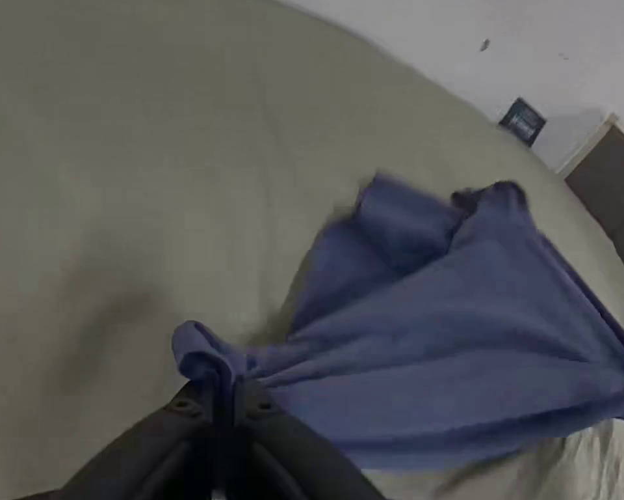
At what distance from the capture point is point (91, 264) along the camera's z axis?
0.161 metres

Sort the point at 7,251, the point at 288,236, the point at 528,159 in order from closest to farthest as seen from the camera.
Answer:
the point at 7,251 < the point at 288,236 < the point at 528,159

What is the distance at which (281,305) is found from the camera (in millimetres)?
211

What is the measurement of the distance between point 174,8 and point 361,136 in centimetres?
32.3

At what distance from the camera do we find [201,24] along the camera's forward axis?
420 mm

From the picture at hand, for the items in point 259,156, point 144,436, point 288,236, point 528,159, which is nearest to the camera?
point 144,436

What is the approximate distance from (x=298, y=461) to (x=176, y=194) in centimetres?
18.5

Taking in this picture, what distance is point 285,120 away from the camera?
1.133 ft

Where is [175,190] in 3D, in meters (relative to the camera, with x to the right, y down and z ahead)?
(-0.085, -0.038, 0.218)

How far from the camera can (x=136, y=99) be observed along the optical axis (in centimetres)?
25.1

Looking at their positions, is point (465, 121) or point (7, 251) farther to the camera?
point (465, 121)

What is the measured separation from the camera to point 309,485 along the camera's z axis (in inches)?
2.57

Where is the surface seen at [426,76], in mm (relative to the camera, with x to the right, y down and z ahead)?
(364, -503, 1006)

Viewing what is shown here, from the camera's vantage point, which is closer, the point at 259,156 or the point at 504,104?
the point at 259,156

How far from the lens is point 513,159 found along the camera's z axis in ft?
2.774

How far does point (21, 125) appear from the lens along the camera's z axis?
180mm

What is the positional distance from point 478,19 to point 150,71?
999 millimetres

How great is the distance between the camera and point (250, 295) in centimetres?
20.3

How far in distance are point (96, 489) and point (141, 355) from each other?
4.15 inches

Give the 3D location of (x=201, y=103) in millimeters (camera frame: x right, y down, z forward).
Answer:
(-92, -128, 292)

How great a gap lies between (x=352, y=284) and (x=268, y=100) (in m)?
0.219

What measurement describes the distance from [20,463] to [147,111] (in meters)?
0.250

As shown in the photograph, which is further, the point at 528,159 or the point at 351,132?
the point at 528,159
